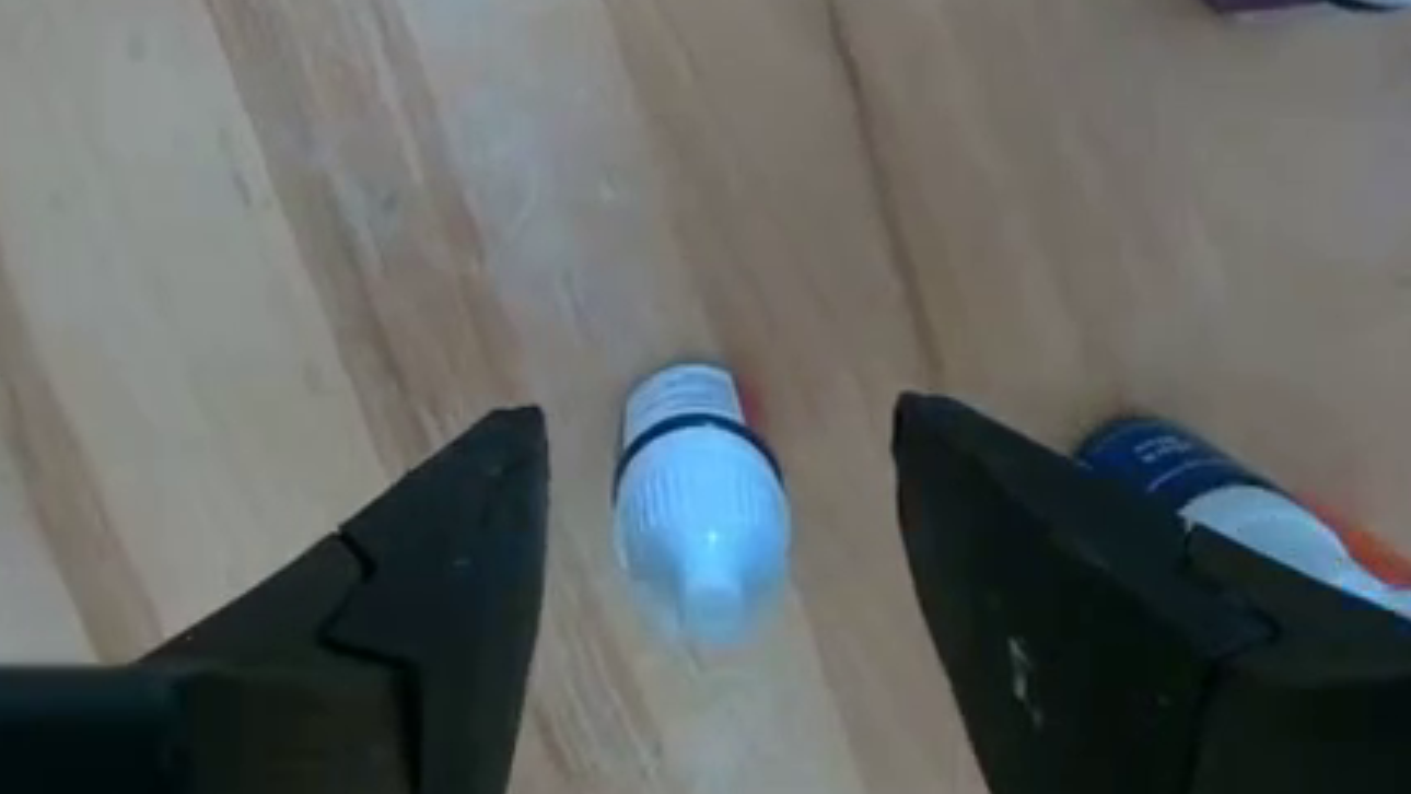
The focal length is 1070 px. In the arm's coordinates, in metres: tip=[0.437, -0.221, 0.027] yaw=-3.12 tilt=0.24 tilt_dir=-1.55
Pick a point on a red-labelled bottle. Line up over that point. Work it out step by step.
Red-labelled bottle: pixel (697, 500)
Where the gripper would land: (713, 429)
Gap right in the image ≈ -0.002 m
Gap up in the image ≈ -0.002 m
Image right, in the arm's axes = (cos(yaw), sin(yaw)) = (cos(-3.12), sin(-3.12)) = (-1.000, -0.022)
Image up, in the arm's axes = (-sin(yaw), cos(yaw)) = (0.022, -1.000)
Move = gap right × image right + gap up × image up = -0.002 × (-1.000, -0.022) + (-0.002) × (0.022, -1.000) = (0.002, 0.002) m
New position = tip + move = (0.437, -0.221) + (0.002, 0.002) = (0.439, -0.219) m
Length of the move = √(0.002² + 0.002²) = 0.003 m
Lined up already (within 0.02 m)? 0.003 < 0.02, so yes
